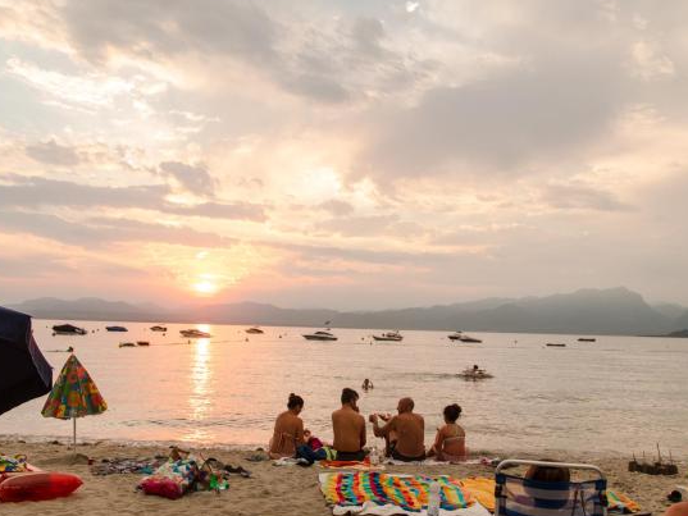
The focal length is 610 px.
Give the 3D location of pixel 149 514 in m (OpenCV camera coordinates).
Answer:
(-2.31, 3.04, 7.15)

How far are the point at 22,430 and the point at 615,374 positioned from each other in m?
53.0

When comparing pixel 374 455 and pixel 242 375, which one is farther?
pixel 242 375

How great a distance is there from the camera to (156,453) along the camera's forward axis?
42.1ft

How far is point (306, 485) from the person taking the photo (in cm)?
889

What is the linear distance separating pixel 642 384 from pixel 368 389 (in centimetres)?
2418

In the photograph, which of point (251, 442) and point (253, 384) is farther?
point (253, 384)

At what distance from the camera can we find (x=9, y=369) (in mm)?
5184

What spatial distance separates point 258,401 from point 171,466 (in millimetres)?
20998

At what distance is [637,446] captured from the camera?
66.0ft

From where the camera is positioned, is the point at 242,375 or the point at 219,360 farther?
the point at 219,360

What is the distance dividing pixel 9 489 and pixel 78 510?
0.95m

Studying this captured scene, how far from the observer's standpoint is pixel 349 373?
4961 cm

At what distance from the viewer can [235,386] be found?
120 feet

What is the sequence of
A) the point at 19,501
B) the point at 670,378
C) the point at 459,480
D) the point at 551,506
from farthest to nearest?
the point at 670,378
the point at 459,480
the point at 19,501
the point at 551,506

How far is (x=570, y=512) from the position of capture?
4.13 m

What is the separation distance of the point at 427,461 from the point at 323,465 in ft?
7.69

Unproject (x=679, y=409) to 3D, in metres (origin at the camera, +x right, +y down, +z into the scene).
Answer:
(17.42, 7.87, 31.78)

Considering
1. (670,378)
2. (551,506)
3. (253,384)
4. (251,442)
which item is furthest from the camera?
(670,378)

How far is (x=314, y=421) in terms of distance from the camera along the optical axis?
22371 mm

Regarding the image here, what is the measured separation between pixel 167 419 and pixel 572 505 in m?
20.5

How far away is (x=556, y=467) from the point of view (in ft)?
13.7

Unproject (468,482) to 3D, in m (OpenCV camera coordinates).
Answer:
(1.88, 3.40, 9.23)
